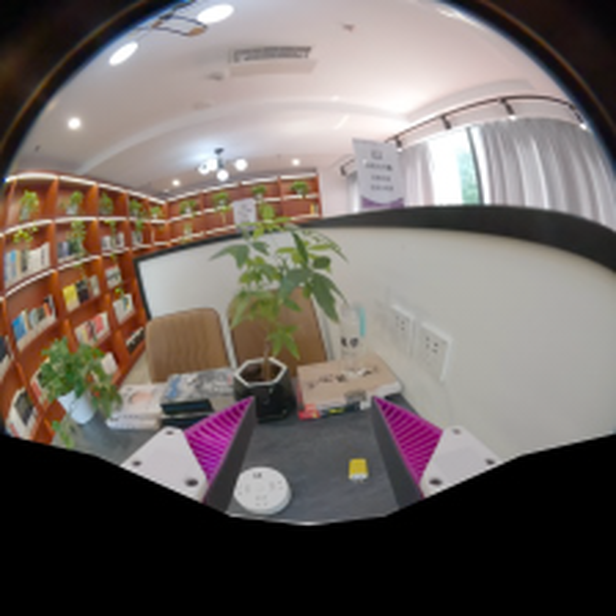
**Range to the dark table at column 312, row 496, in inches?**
12.8 inches

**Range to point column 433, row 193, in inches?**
86.3 inches

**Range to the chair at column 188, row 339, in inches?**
38.7 inches

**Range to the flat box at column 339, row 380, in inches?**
22.8 inches

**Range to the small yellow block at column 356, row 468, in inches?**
14.1 inches

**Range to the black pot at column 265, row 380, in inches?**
21.0 inches

